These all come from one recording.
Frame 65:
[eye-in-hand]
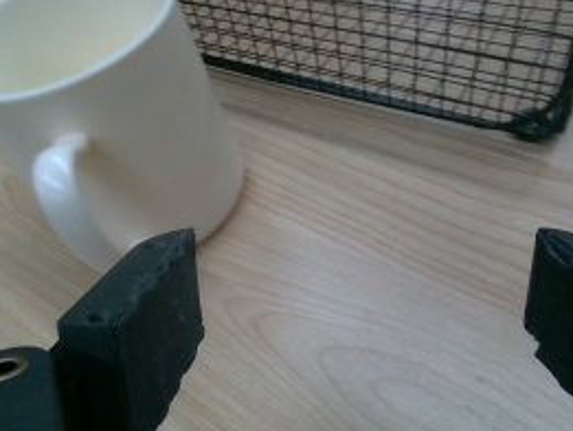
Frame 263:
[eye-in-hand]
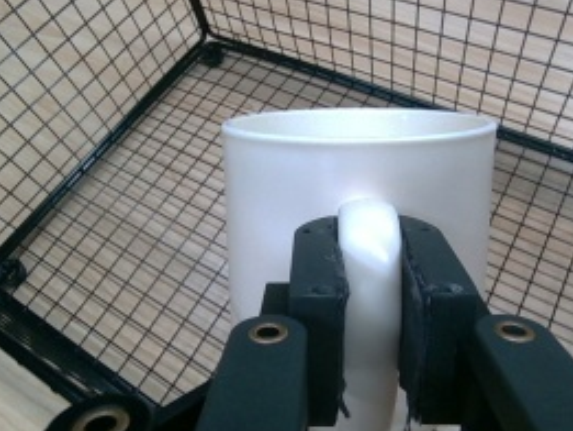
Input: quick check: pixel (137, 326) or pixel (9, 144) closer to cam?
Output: pixel (137, 326)
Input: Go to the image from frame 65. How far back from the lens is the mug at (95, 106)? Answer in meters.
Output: about 0.147 m
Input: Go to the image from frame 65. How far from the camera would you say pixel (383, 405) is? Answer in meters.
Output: about 0.153 m
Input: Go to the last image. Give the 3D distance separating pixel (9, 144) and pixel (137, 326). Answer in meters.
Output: about 0.169 m
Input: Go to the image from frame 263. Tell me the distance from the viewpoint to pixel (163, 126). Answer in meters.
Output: about 0.302 m
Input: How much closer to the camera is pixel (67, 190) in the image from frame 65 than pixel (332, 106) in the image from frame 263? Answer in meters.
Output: 0.146 m
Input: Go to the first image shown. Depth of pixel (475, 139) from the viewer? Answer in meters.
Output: about 0.218 m
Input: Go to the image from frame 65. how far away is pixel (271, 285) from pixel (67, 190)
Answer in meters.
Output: about 0.085 m
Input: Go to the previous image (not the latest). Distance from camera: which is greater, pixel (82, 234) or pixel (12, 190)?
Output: pixel (12, 190)
